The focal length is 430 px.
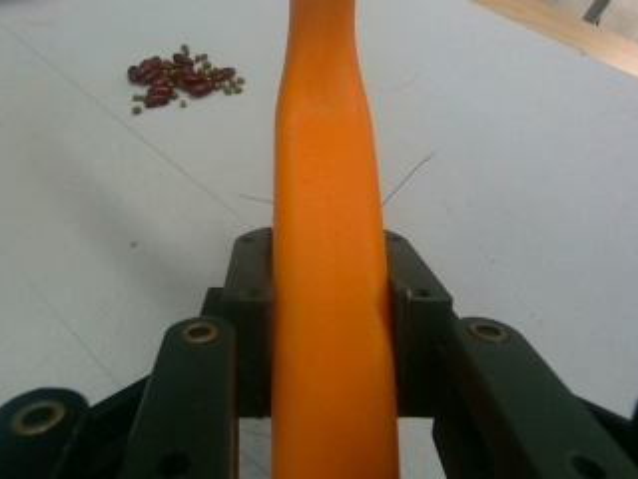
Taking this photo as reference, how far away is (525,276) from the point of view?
22.6 centimetres

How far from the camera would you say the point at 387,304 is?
0.083 metres

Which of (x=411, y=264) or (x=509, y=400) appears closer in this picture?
(x=509, y=400)

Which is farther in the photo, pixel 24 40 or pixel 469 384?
pixel 24 40

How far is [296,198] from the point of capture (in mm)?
92

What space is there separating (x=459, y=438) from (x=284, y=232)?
0.048m

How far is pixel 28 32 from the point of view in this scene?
27.5 cm

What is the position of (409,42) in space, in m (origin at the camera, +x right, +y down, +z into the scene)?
(0.067, -0.146, 0.329)

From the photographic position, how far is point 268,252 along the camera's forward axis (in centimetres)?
9.6

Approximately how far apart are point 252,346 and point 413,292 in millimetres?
31

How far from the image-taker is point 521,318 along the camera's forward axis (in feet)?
0.697

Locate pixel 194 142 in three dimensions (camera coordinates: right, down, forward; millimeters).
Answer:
(-71, -55, 242)

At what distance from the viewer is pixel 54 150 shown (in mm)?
224

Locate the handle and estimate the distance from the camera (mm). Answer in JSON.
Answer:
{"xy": [325, 150], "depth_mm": 97}

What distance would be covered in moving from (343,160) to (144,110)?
19.8 cm

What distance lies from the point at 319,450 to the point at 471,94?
28.7 centimetres

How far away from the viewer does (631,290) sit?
231mm

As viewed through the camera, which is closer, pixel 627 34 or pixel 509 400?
pixel 509 400
